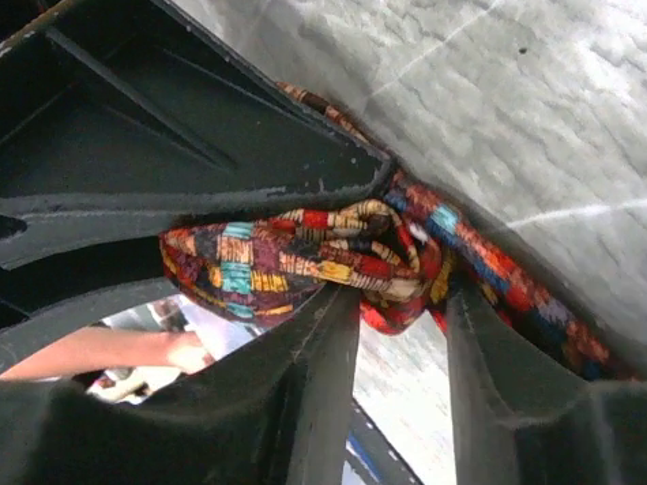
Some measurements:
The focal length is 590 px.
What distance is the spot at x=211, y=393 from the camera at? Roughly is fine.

Roughly 0.08 m from the viewpoint.

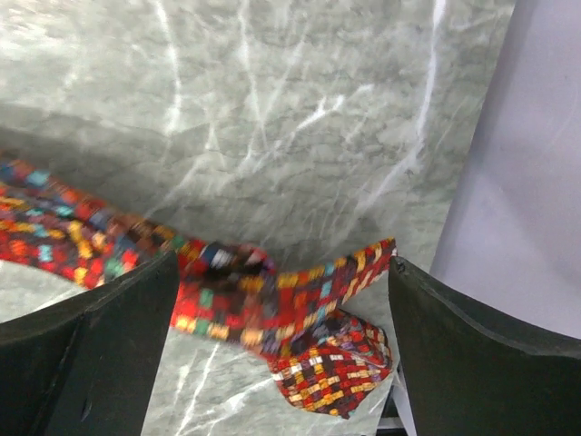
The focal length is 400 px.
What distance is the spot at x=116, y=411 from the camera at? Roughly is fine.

Roughly 0.10 m from the viewpoint.

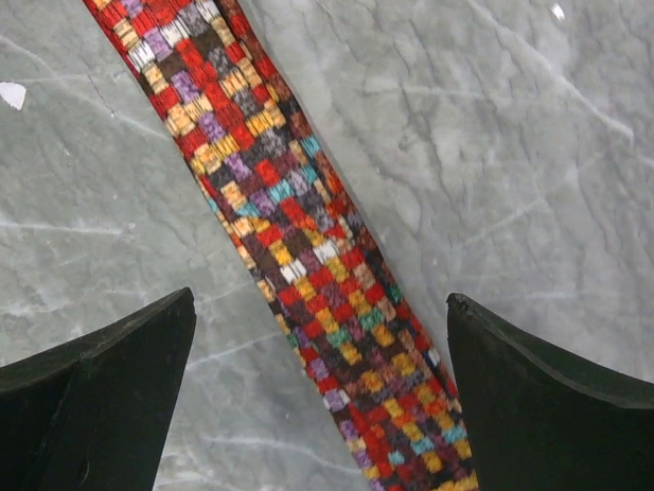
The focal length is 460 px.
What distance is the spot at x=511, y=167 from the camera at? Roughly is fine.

Roughly 0.15 m from the viewpoint.

